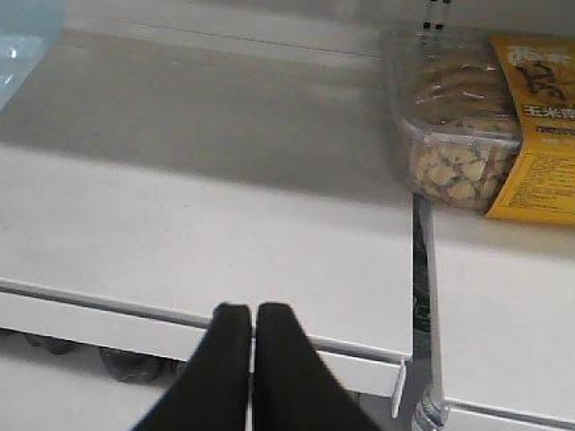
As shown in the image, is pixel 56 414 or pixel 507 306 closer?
pixel 507 306

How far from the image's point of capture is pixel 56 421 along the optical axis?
0.648 metres

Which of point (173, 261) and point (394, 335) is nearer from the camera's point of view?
point (394, 335)

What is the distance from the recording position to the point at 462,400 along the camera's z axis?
1.300 ft

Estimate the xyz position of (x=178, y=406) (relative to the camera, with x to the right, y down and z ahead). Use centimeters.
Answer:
(-1.3, 2.4, 8.2)

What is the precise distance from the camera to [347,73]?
0.669 m

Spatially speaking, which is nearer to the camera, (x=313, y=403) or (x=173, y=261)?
(x=313, y=403)

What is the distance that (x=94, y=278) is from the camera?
0.445 metres

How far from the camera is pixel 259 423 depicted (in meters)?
0.102

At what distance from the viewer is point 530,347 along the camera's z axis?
0.431m

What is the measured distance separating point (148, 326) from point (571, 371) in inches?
10.57

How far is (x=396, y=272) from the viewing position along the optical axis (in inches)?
18.51

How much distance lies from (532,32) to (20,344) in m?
0.618

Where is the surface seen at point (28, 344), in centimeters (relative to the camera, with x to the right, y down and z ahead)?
(-28.2, 14.1, 71.0)

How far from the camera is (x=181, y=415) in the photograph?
80 mm

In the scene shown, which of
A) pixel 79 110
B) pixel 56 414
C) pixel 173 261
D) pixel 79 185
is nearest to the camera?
pixel 173 261

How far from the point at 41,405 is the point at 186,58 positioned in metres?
0.382

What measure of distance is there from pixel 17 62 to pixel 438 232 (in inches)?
13.52

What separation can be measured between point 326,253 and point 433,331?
9.3 centimetres

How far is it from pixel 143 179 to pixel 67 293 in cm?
12.5

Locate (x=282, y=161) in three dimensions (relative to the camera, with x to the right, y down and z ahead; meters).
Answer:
(-0.003, -0.046, 0.554)

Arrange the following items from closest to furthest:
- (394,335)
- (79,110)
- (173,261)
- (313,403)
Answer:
(313,403)
(394,335)
(173,261)
(79,110)

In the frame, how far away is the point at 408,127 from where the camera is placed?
0.468m
